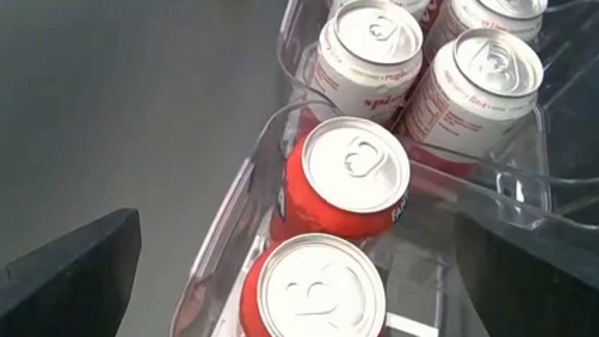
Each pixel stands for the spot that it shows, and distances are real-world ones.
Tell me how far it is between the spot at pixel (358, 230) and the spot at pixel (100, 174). I get 21.9 cm.
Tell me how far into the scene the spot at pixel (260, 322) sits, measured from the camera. About 19.0 cm from the camera.
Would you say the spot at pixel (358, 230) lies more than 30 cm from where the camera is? no
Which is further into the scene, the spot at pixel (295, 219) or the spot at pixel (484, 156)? The spot at pixel (484, 156).
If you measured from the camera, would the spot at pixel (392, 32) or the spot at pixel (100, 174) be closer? The spot at pixel (392, 32) is nearer the lens.
